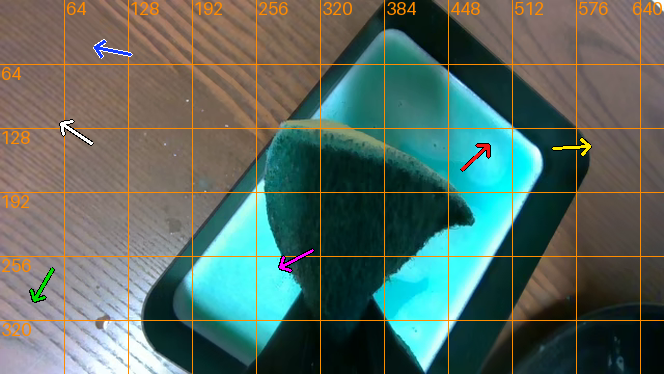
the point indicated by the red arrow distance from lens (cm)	26.5
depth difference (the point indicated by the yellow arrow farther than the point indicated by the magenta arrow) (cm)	6.8
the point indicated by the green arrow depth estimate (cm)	19.6
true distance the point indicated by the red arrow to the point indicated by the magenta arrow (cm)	18.4
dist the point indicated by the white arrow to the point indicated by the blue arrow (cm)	5.3
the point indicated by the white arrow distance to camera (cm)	20.8
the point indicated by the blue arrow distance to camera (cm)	21.6
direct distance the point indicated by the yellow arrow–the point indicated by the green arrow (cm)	42.3
